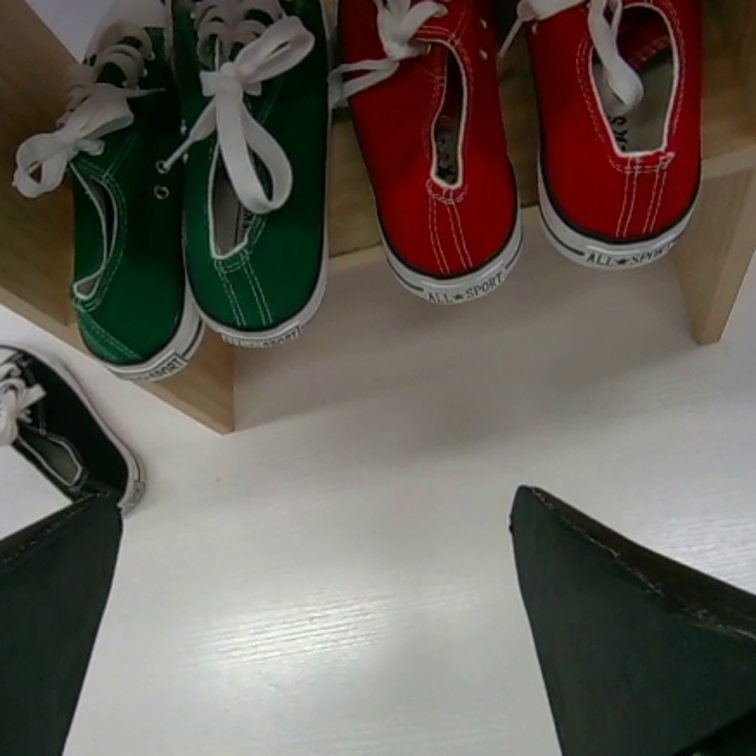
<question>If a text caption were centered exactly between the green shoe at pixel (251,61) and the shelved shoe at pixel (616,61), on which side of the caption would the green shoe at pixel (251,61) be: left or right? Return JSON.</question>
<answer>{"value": "left"}</answer>
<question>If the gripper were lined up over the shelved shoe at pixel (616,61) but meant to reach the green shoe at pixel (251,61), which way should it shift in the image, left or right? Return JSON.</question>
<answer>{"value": "left"}</answer>
